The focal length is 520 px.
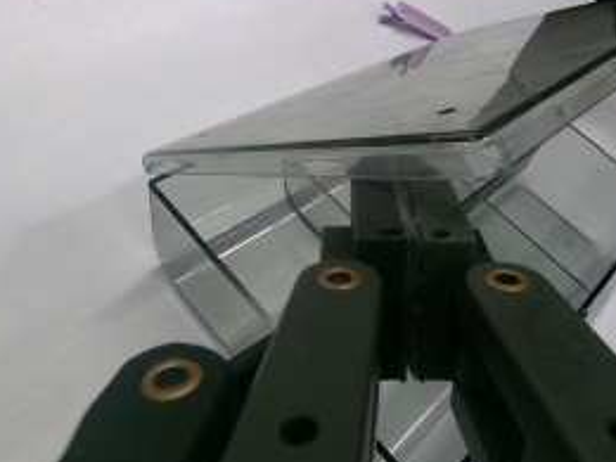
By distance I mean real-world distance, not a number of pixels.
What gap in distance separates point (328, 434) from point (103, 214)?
0.179 meters

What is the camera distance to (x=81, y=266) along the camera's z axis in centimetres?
19.4

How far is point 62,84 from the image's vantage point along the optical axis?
245mm

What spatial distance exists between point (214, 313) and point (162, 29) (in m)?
0.181

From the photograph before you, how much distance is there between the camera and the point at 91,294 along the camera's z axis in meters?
0.188

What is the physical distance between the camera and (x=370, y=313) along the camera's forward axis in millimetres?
69

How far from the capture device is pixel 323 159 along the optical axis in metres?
0.094

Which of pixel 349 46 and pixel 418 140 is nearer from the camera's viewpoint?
pixel 418 140

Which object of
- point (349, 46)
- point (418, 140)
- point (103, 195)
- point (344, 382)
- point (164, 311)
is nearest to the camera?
point (344, 382)

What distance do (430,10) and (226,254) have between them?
254 millimetres

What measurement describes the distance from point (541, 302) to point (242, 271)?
146 millimetres

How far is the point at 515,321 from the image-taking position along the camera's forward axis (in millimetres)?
65

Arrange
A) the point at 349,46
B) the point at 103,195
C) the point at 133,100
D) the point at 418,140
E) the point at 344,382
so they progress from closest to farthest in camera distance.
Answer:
the point at 344,382
the point at 418,140
the point at 103,195
the point at 133,100
the point at 349,46

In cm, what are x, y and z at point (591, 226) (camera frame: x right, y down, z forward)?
(14.3, -0.2, 24.7)

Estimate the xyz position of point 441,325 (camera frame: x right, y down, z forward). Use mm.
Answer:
(23, 16, 85)

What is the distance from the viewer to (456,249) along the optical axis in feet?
0.269

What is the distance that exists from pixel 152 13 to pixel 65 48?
5.5 centimetres

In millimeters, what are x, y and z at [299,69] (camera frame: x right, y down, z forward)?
(-4, -90, 287)

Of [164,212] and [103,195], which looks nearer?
[164,212]

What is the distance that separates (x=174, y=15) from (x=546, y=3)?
0.309 metres

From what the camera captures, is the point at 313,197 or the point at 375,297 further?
the point at 313,197

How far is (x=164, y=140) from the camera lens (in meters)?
0.237

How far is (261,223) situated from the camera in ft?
0.717
